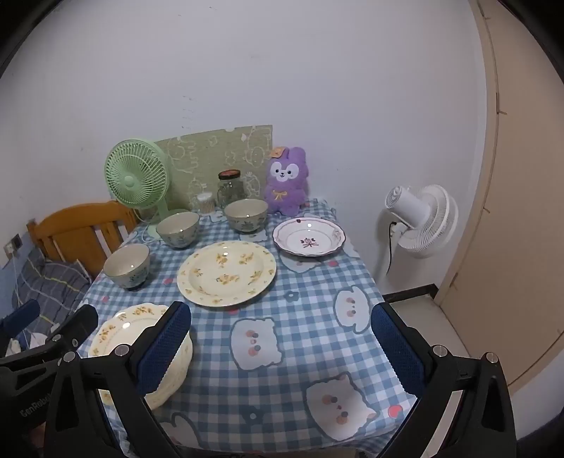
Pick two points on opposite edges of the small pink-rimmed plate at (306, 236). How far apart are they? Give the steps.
Actual size ≈ 17.6 cm
Edge pixels: (273, 236), (345, 236)
Apparent size = 345 − 273 = 72 px
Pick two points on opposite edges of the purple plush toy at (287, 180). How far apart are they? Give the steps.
Actual size ≈ 12.2 cm
Edge pixels: (266, 179), (305, 182)
Apparent size = √((305 − 266)² + (182 − 179)²) = 39 px
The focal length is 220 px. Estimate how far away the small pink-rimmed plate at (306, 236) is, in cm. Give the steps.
Distance = focal length × actual size / apparent size = 220 × 17.6 / 72 = 53.8 cm
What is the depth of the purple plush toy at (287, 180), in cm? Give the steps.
Distance = focal length × actual size / apparent size = 220 × 12.2 / 39 = 68.8 cm
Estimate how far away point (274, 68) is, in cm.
52.7
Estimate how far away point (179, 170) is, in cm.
68.4
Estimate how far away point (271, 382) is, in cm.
26.0
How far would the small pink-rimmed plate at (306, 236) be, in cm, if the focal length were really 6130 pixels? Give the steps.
Distance = focal length × actual size / apparent size = 6130 × 17.6 / 72 = 1498.4 cm
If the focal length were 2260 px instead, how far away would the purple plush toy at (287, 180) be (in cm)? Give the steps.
Distance = focal length × actual size / apparent size = 2260 × 12.2 / 39 = 707.0 cm
